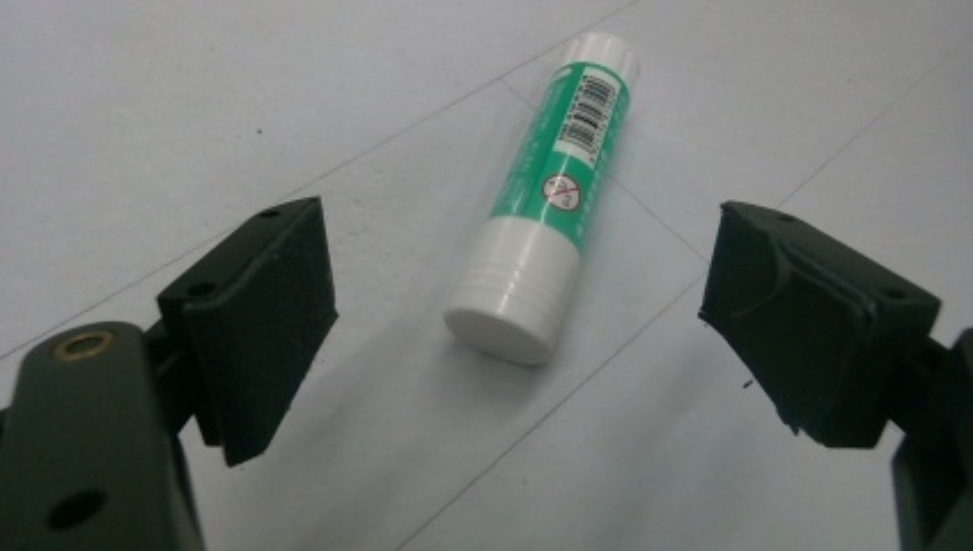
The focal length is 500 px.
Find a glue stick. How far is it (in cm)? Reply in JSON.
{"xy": [515, 288], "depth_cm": 10.8}
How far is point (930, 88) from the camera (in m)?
0.176
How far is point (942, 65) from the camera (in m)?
0.181
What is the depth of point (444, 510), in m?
0.110
